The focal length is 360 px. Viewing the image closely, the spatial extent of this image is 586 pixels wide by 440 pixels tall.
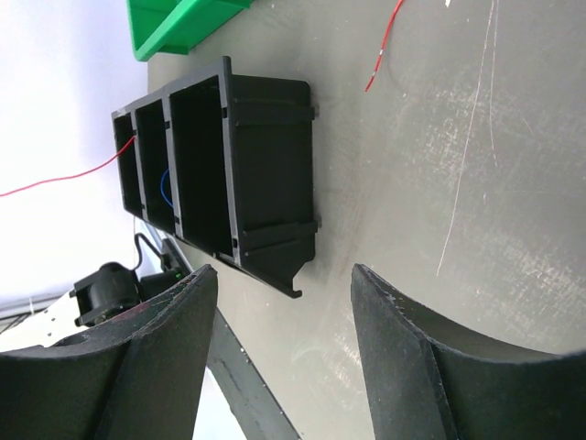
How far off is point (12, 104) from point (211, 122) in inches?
18.04

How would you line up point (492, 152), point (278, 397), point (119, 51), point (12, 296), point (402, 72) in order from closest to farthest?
point (492, 152)
point (402, 72)
point (278, 397)
point (119, 51)
point (12, 296)

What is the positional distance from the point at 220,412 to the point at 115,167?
51.1cm

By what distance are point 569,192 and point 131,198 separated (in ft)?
1.69

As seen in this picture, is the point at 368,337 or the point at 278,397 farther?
the point at 278,397

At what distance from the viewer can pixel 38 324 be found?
0.48 metres

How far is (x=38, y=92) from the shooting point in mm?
590

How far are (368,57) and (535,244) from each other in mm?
150

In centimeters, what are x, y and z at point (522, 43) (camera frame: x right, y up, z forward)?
(10.6, 8.3, 16.3)

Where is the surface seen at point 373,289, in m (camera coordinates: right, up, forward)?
(0.025, -0.021, 0.114)

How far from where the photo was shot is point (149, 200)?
43.2 cm

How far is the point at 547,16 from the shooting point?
155 millimetres

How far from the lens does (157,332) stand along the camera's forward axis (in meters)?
0.08

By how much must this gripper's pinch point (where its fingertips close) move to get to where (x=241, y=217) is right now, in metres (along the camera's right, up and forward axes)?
(-0.032, 0.024, 0.098)

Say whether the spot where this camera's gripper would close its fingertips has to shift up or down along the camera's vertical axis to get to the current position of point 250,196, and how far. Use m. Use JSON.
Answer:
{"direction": "up", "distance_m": 0.039}

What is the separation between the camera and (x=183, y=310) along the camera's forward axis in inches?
3.94

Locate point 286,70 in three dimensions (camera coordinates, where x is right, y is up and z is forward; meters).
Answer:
(-0.006, 0.130, 0.303)

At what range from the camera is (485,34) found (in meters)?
0.17

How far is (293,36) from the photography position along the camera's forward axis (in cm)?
28.9

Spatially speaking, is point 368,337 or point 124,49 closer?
point 368,337

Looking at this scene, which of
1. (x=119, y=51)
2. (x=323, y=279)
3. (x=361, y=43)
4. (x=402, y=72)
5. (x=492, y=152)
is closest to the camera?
(x=492, y=152)

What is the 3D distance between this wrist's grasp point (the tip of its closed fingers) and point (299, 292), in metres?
0.15

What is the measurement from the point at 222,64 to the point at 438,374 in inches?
8.64

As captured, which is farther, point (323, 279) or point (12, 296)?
point (12, 296)

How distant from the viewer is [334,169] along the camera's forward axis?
0.27 metres

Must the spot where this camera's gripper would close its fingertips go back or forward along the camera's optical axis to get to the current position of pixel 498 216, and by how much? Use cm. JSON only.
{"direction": "forward", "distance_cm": 3.5}

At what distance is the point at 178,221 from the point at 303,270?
5.06 inches
